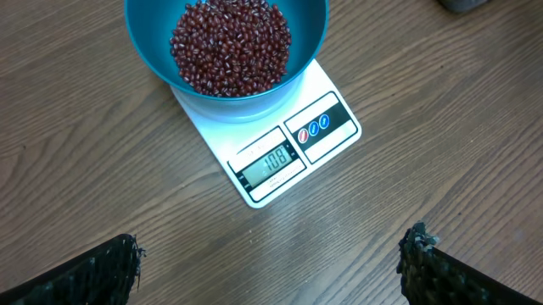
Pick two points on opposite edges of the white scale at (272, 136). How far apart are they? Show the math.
True span ≈ 15.0 cm
Edge pixels: (212, 150), (326, 75)
Apparent span = √((326 - 212)² + (150 - 75)²) = 136 px
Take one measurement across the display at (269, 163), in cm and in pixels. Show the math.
True span ≈ 5.2 cm
Edge pixels: (246, 180), (287, 152)
Apparent span = √((287 - 246)² + (180 - 152)²) = 50 px
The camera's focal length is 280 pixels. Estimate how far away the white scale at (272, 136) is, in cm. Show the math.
Distance = focal length · true span / apparent span = 280 · 15.0 / 136 = 30.9 cm
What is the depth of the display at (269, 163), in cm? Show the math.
Distance = focal length · true span / apparent span = 280 · 5.2 / 50 = 29.1 cm
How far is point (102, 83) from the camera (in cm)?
31.1
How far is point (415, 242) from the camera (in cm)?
9.0
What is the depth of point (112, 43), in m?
0.32
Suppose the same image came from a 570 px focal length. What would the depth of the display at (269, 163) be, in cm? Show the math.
Distance = focal length · true span / apparent span = 570 · 5.2 / 50 = 59.3 cm
